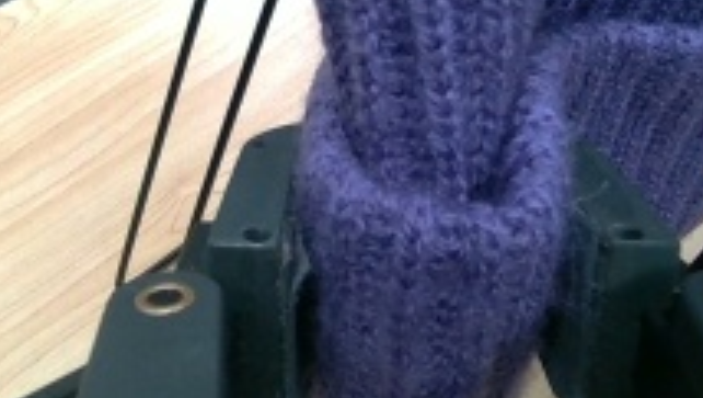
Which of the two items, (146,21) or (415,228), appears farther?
(146,21)

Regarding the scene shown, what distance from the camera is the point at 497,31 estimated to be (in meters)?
0.066

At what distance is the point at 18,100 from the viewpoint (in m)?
0.356

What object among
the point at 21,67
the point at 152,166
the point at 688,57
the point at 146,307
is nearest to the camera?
the point at 146,307

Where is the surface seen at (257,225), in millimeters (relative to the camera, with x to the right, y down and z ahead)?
(-10, 3, 76)

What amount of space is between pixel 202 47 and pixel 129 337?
335 mm

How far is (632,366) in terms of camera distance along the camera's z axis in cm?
7.4

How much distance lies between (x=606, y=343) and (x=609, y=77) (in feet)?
0.120

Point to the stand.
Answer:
[208,27]

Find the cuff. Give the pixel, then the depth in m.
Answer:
(428, 291), 0.072 m

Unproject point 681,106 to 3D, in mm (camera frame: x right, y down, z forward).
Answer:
(45, -13, 97)

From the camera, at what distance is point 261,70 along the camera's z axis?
14.58 inches

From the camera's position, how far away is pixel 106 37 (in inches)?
14.97

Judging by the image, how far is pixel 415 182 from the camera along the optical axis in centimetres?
7.1

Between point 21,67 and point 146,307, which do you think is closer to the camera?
point 146,307

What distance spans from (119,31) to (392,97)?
352 millimetres

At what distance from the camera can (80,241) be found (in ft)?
1.033

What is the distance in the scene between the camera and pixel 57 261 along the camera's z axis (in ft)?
1.015

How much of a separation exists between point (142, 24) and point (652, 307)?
0.363m
